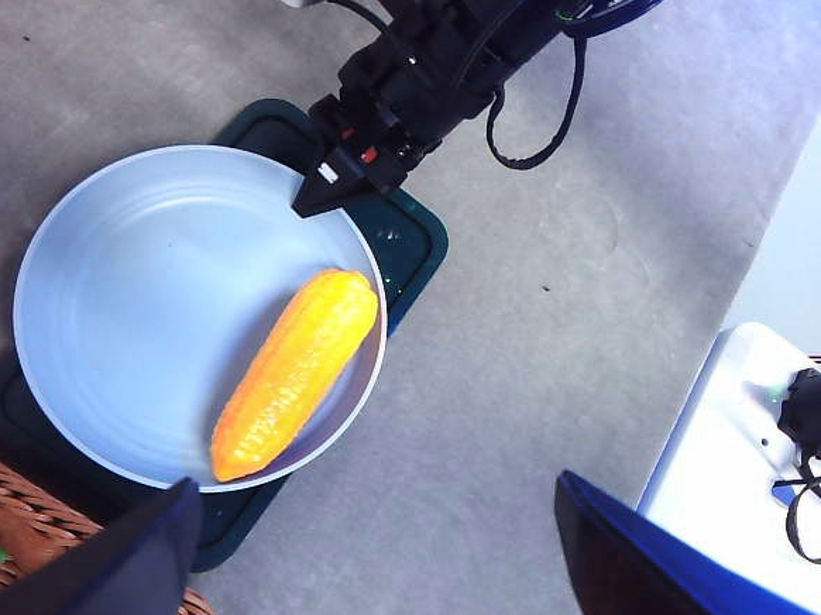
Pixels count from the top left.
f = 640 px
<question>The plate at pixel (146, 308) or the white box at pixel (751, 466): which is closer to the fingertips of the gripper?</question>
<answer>plate</answer>
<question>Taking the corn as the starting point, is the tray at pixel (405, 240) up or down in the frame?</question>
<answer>up</answer>
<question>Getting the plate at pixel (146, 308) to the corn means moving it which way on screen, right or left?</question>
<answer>right</answer>
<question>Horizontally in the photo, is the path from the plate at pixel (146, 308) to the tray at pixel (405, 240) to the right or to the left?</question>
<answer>right</answer>
